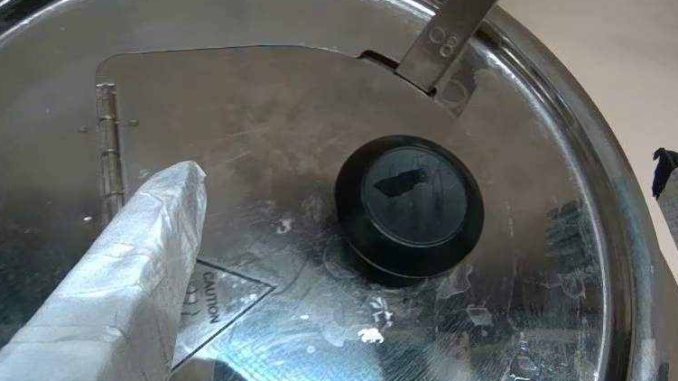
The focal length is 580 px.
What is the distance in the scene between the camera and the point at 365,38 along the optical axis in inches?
8.04

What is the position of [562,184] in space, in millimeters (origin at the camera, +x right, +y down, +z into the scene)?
(77, -2, 193)

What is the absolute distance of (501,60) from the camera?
208mm

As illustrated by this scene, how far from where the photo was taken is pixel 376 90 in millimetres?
196

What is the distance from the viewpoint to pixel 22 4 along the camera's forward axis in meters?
0.18

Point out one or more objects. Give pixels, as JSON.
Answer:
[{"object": "black knob", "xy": [409, 208]}]

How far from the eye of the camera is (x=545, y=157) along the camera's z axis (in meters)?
0.20

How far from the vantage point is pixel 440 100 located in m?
0.20

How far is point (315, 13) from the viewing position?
0.21 m

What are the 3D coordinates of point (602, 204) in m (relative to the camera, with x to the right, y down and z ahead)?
(0.088, 0.005, 0.186)

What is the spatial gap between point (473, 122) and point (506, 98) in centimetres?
1.6

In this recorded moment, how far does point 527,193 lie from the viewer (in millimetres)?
191
